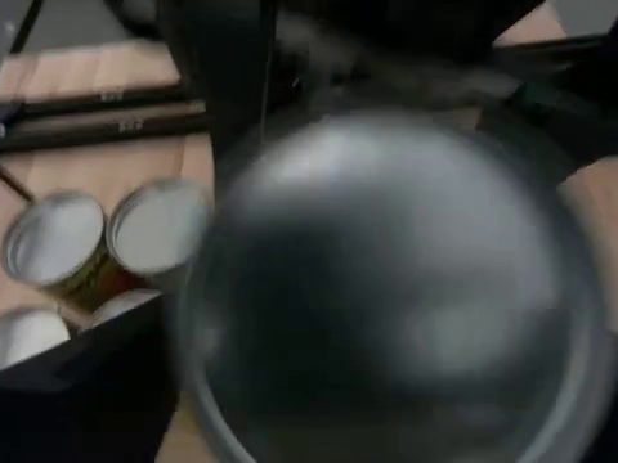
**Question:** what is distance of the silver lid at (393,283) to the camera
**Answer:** Its depth is about 73mm.

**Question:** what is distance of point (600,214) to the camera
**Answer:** Its depth is about 392mm.

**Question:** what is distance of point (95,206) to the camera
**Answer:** Its depth is about 272mm.

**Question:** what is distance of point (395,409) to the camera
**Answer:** Its depth is about 70mm.

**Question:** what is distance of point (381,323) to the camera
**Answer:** Its depth is about 72mm.

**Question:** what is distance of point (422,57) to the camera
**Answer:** Its depth is about 130mm.

